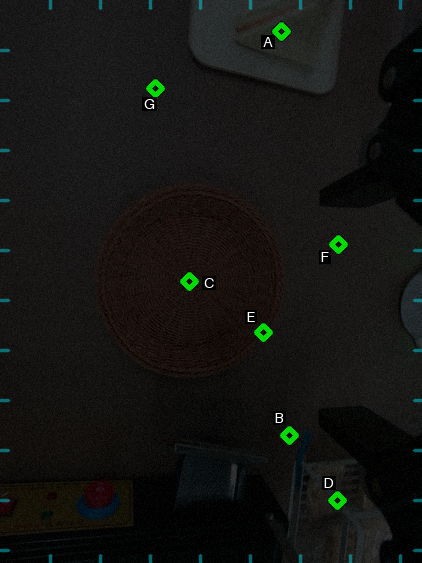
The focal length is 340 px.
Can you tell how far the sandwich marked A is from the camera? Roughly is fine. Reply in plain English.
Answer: That's 0.57 metres.
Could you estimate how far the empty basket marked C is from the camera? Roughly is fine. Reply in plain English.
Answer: Approximately 0.55 metres.
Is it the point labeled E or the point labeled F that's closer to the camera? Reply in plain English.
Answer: The nearer one is the point labeled E.
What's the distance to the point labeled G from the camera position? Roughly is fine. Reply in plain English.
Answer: The depth is 0.52 metres.
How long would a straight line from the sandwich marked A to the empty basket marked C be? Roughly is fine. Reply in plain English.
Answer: That's roughly 0.45 metres.
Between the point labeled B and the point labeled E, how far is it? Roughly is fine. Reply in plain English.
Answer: I'd say 0.25 metres.
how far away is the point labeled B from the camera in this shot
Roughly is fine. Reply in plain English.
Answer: About 0.66 metres from the camera.
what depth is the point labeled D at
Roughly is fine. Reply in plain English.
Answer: 0.58 metres or so.
